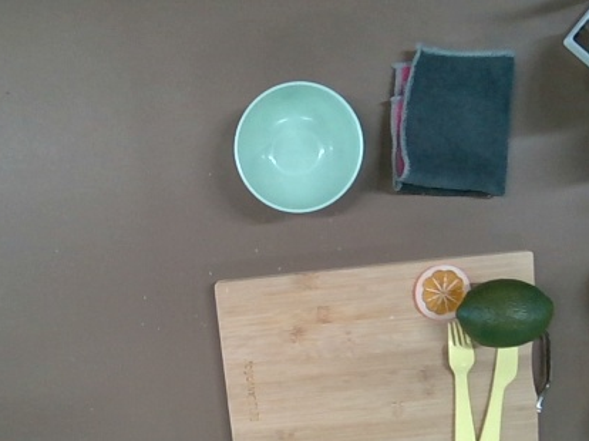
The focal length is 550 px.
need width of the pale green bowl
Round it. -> Around 12 centimetres.
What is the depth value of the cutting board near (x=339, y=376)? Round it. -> Around 59 centimetres.
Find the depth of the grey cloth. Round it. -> Around 54 centimetres.
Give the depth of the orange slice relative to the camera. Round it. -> Around 57 centimetres.
